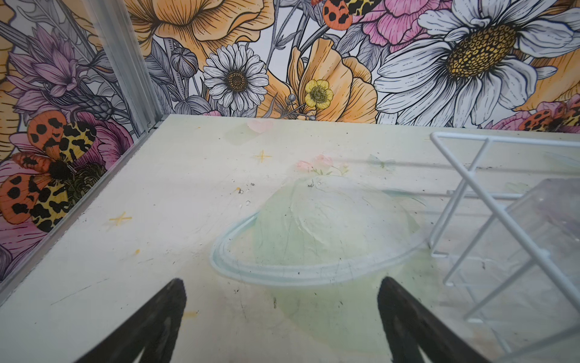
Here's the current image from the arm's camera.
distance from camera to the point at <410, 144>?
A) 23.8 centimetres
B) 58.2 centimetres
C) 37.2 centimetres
C
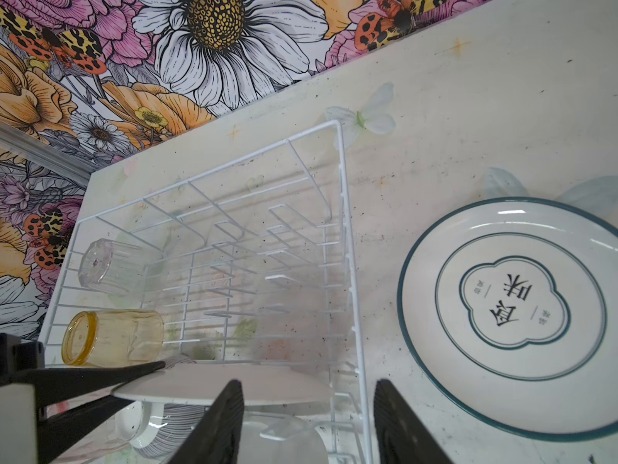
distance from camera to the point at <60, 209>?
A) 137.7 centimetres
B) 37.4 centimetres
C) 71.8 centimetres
C
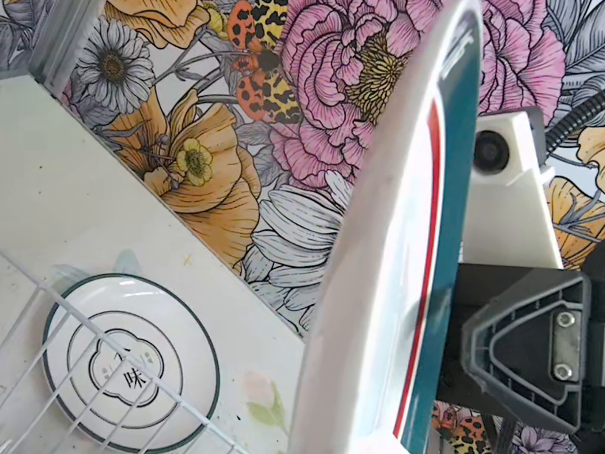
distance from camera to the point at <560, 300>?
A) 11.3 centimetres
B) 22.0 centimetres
B
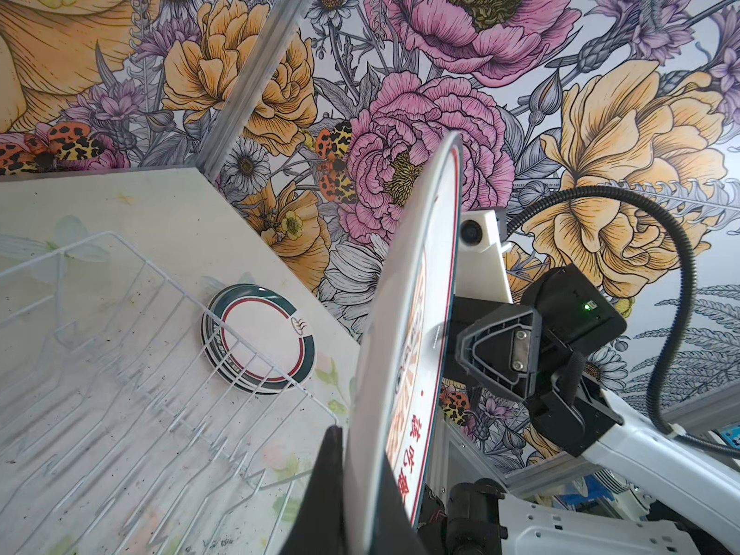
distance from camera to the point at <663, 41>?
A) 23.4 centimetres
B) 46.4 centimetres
B
